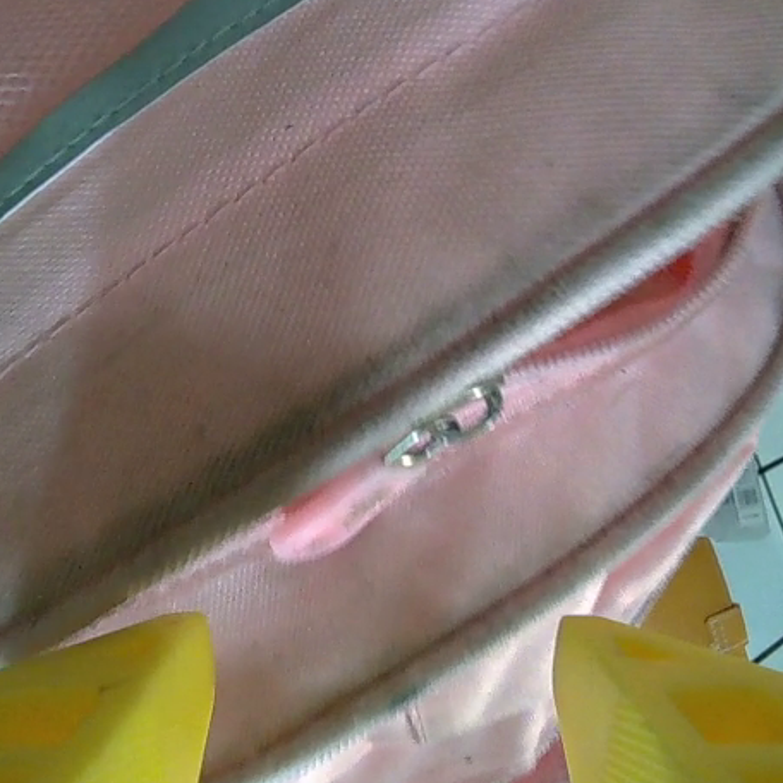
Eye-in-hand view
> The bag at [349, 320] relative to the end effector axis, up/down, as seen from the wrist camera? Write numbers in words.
up by four centimetres
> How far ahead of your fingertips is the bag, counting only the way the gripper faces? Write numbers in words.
two centimetres
